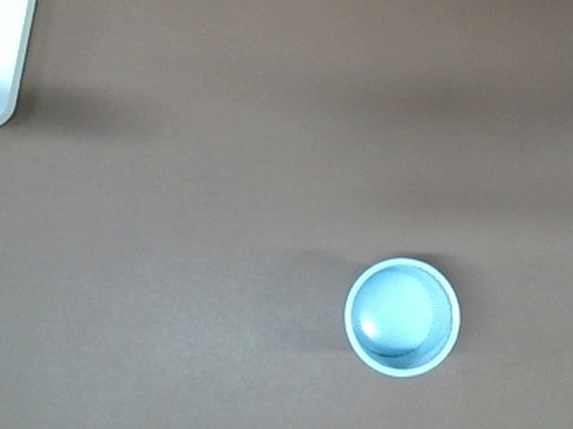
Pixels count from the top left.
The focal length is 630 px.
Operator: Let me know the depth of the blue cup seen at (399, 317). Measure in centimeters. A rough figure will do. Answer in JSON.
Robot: {"result_cm": 58}
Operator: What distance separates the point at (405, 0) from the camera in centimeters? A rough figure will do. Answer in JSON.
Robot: {"result_cm": 62}
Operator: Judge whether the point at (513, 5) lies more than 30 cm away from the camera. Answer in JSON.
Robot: {"result": true}
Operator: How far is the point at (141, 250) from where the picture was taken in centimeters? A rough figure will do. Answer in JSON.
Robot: {"result_cm": 62}
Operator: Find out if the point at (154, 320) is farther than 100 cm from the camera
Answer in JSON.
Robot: {"result": false}
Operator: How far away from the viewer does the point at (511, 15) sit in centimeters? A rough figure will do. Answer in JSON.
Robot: {"result_cm": 61}
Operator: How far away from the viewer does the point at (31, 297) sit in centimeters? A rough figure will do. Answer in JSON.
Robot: {"result_cm": 62}
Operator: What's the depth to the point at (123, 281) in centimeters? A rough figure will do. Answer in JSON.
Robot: {"result_cm": 62}
